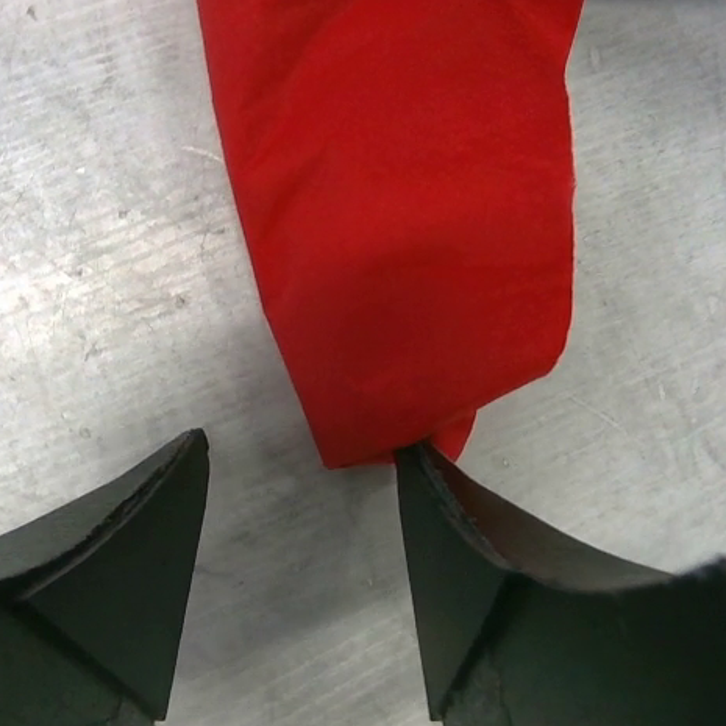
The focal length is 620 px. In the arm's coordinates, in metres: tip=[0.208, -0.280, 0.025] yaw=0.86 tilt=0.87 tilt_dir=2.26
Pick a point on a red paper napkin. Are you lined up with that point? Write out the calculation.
Red paper napkin: pixel (395, 124)
Going straight down, the gripper lands at: (298, 437)
Gap right in the image ≈ 0.015 m
Gap up in the image ≈ 0.070 m
Image right, in the arm's axes = (cos(yaw), sin(yaw)) = (cos(0.86), sin(0.86)) = (0.652, 0.758)
Image up, in the arm's axes = (-sin(yaw), cos(yaw)) = (-0.758, 0.652)
Move = gap right × image right + gap up × image up = 0.015 × (0.652, 0.758) + 0.070 × (-0.758, 0.652) = (-0.043, 0.057) m
New position = tip + move = (0.208, -0.280) + (-0.043, 0.057) = (0.165, -0.223) m
Distance to move = √((-0.043)² + 0.057²) = 0.071 m
Lined up (within 0.02 m)? 0.071 ≥ 0.02, so no
